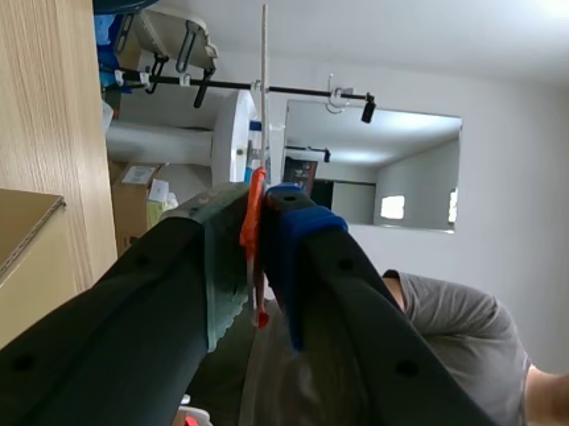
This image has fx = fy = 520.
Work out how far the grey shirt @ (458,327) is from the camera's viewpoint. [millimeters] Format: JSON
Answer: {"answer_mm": 938}
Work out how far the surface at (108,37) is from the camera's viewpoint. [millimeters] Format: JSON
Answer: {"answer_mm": 1772}
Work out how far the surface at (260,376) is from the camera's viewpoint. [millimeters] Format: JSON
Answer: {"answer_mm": 944}
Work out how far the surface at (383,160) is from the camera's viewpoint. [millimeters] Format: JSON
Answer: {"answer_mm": 2905}
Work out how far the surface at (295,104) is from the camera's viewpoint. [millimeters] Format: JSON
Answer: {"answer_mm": 2529}
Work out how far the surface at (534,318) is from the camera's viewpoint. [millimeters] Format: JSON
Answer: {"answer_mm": 2490}
